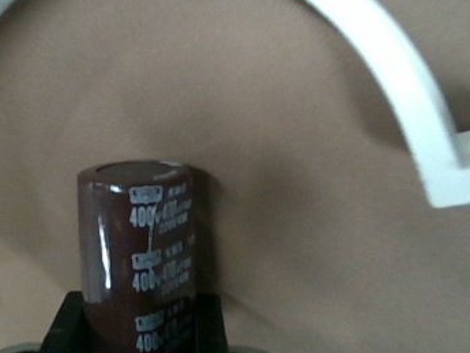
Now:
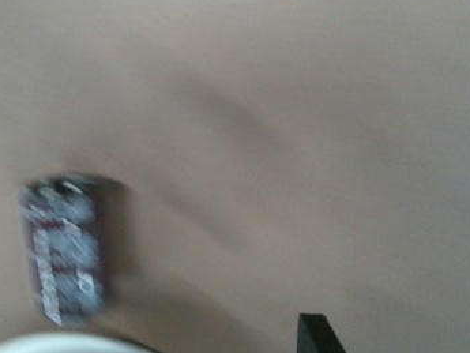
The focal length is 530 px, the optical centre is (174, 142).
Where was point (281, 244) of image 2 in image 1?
out of view
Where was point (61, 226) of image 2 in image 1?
out of view
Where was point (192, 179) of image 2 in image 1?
out of view
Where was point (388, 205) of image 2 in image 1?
out of view
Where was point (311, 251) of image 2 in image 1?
out of view
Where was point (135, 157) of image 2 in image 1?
out of view
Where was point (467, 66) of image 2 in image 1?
out of view
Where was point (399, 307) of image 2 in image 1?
out of view
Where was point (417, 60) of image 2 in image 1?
out of view
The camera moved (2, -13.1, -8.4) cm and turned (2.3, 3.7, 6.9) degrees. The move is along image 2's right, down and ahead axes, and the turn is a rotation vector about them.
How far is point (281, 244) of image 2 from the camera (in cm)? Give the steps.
Same point in image 1: out of view, so can't triangulate
Depth ≈ 19.0 cm
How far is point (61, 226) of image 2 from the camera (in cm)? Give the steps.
Same point in image 1: out of view, so can't triangulate
Depth ≈ 18.1 cm
